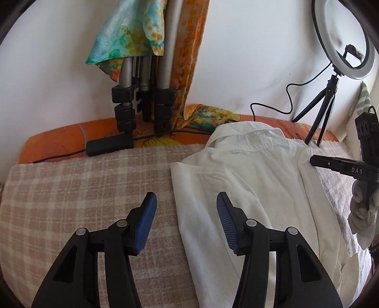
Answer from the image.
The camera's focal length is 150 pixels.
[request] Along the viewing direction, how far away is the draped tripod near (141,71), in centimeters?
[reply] About 13.5 centimeters
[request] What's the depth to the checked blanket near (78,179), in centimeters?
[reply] About 13.8 centimeters
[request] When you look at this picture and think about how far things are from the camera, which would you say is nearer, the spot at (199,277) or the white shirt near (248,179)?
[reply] The spot at (199,277)
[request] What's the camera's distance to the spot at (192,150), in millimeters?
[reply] About 191 millimeters
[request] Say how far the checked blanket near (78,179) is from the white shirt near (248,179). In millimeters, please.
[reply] About 198 millimeters
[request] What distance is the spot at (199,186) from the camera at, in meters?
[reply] About 0.140 meters
